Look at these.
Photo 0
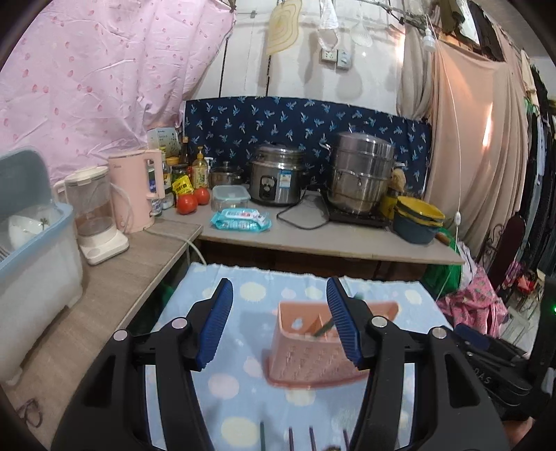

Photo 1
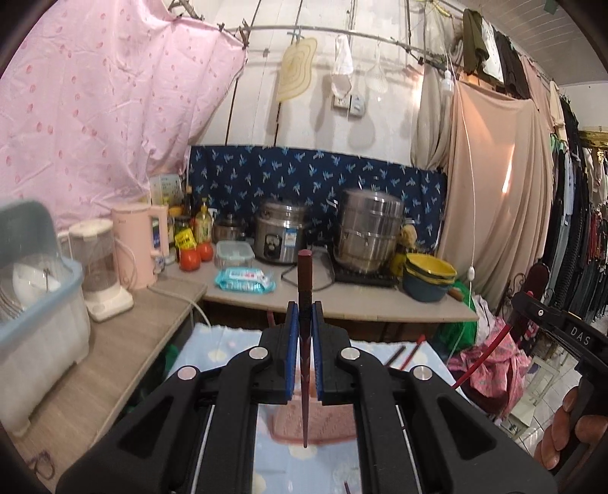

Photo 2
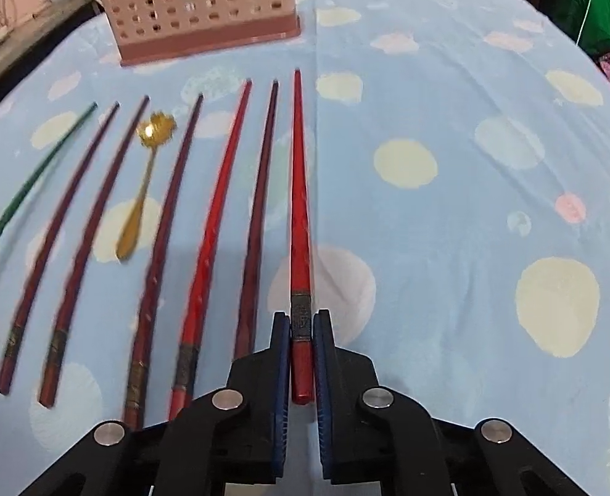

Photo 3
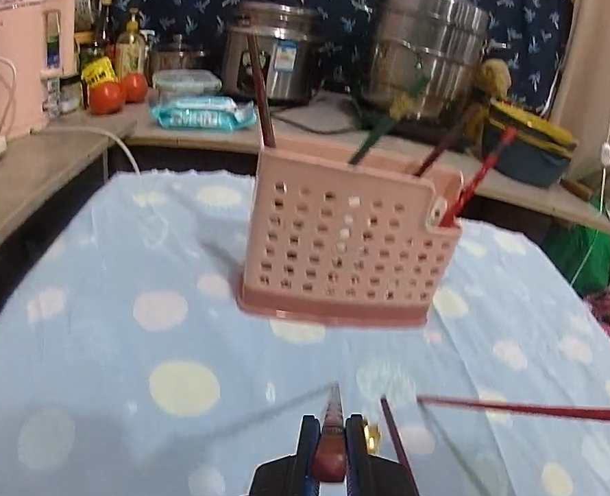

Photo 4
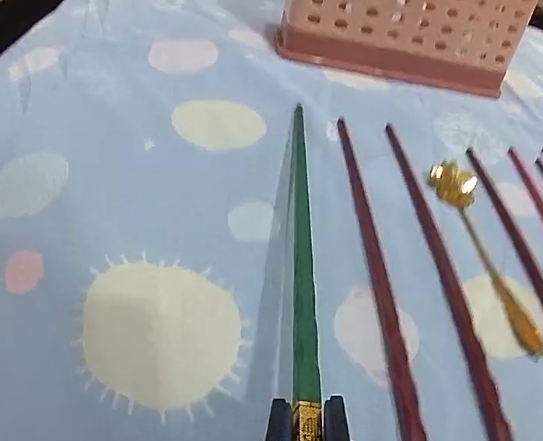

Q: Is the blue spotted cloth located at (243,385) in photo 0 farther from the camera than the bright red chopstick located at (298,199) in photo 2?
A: yes
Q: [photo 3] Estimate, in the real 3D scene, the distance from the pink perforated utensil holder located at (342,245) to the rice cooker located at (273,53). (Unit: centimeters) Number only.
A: 74.9
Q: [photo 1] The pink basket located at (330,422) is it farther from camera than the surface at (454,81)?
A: no
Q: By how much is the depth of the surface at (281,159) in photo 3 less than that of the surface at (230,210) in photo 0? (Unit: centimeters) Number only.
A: 45.2
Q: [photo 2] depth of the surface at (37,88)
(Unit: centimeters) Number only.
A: 34.9
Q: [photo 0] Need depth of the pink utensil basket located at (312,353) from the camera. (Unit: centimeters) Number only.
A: 23.1
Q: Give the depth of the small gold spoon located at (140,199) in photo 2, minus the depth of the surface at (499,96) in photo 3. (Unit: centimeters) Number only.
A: -79.3
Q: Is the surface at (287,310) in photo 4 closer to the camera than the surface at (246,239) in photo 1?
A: yes
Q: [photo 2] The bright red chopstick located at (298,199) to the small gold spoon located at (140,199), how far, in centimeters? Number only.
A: 9.6
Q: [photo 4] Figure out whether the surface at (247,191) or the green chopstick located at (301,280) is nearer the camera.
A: green chopstick located at (301,280)
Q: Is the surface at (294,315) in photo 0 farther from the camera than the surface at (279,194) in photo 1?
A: no
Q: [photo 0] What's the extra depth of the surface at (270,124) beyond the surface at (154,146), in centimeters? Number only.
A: 16.9
